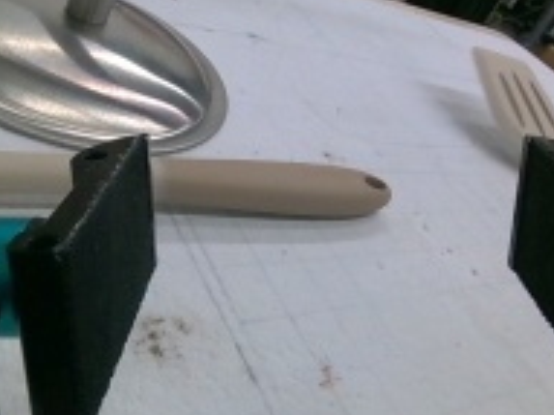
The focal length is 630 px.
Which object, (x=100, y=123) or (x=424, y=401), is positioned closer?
(x=424, y=401)

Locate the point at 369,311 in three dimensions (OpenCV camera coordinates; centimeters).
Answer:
(3.5, 3.8, 23.9)

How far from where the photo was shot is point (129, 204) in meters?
0.092

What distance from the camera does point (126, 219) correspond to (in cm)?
9.1

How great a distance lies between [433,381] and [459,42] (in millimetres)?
477

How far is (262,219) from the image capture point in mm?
253

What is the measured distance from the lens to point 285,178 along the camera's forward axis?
0.252 m

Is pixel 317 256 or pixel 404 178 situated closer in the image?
pixel 317 256

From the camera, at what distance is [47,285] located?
0.069 meters

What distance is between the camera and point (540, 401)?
24.5 centimetres

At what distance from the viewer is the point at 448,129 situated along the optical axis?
420 mm

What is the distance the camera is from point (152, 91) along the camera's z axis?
0.912ft

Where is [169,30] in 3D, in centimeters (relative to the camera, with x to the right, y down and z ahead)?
(-5.9, -9.7, 33.6)

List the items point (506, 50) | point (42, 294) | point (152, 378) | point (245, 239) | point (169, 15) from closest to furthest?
point (42, 294) → point (152, 378) → point (245, 239) → point (169, 15) → point (506, 50)

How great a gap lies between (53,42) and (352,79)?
0.208m

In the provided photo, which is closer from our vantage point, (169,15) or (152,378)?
(152,378)

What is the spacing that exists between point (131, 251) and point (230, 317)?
117 mm

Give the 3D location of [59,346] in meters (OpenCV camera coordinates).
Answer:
(-0.024, 0.015, 0.072)

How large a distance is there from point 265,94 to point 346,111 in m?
0.056

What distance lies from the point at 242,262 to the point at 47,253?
16.0 cm

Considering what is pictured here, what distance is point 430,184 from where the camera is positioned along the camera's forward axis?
344 mm

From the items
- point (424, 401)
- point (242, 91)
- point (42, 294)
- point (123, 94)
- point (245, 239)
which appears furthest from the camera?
point (242, 91)

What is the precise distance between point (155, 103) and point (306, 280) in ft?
0.341
